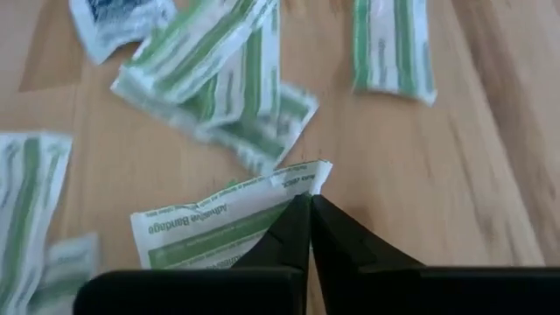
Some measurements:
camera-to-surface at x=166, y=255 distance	4 inches
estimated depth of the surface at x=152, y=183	5 inches
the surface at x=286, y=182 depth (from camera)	5 inches
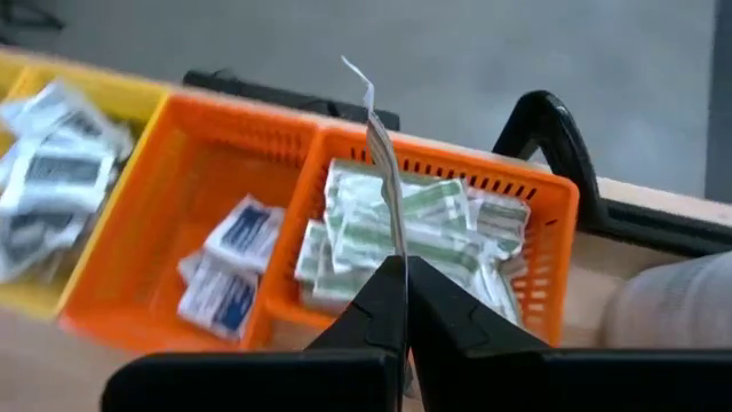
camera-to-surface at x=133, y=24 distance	55 inches
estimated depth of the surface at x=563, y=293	7 inches
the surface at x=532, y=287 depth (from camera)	8 inches
